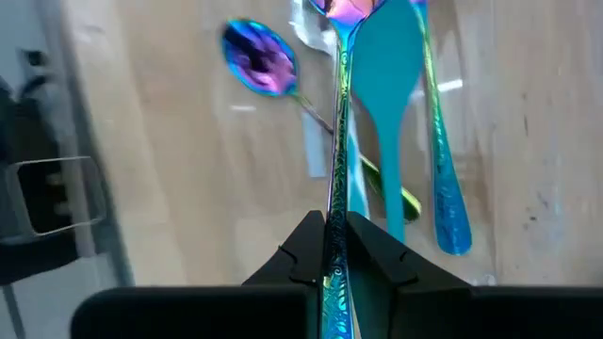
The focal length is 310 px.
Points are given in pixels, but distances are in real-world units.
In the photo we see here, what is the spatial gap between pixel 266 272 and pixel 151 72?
0.175m

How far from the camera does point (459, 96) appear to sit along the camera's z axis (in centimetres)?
15.0

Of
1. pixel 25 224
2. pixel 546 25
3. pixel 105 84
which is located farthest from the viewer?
pixel 105 84

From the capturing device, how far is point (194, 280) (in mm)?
205

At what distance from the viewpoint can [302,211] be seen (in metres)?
0.178

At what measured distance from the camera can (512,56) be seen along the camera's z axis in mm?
143

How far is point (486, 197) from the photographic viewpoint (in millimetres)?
154

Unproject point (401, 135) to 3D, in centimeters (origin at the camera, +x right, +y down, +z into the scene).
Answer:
(5.1, -1.9, 15.6)

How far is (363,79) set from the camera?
0.488ft

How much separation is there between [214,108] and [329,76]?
0.234 ft

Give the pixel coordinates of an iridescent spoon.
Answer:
[336,141]

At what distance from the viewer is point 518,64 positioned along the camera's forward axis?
0.468 feet

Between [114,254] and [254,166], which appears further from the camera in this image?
[114,254]

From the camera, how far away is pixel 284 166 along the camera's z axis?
0.177 metres

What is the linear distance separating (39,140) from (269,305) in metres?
0.221

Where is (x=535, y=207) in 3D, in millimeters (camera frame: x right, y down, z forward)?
(115, 18, 149)

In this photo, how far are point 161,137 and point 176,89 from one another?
0.032m

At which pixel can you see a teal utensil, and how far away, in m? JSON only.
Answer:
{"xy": [388, 113], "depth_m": 0.151}

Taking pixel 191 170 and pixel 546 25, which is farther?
pixel 191 170
